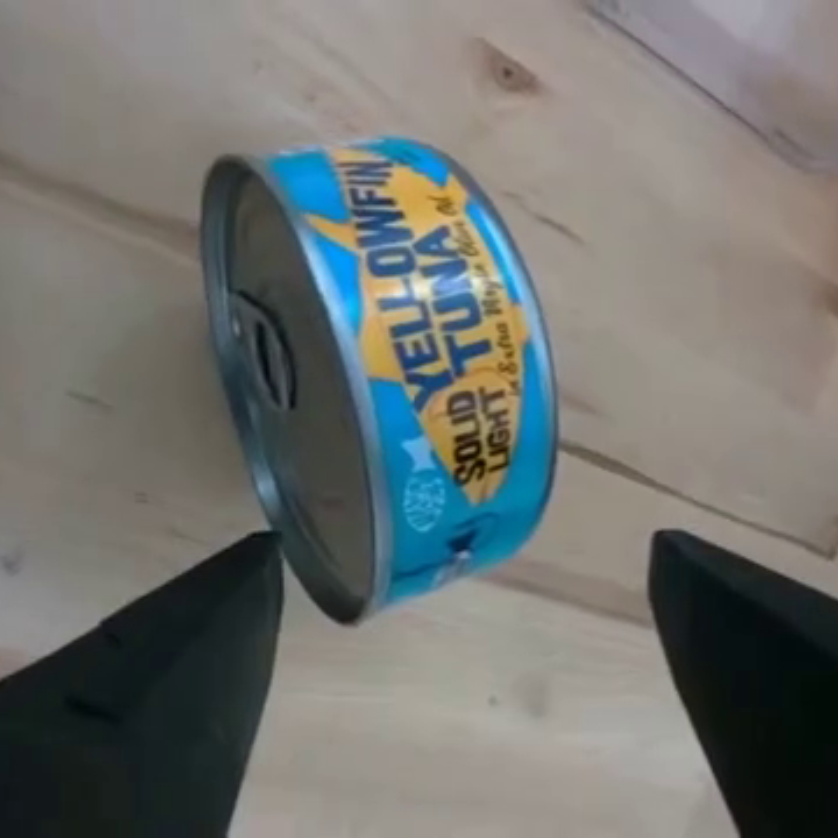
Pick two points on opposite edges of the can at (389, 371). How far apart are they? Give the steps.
True span ≈ 7.3 cm
Edges: (319, 147), (454, 578)
Span in the image = √((454 − 319)² + (578 − 147)²) = 452 px
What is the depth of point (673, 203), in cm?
22.0
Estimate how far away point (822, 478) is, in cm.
27.2
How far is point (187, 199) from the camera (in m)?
0.166
